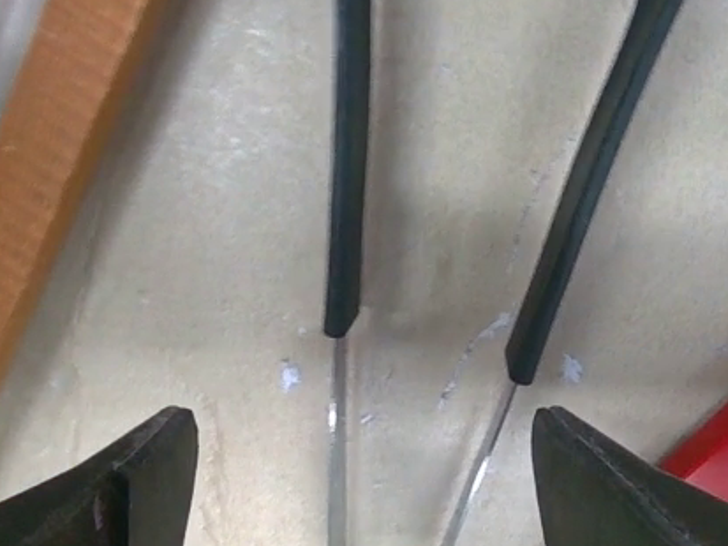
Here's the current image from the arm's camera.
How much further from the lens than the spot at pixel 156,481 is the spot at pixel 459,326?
Close to 7.0 cm.

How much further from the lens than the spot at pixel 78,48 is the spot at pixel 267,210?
Close to 2.7 cm.

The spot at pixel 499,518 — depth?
Maybe 19.8 cm.

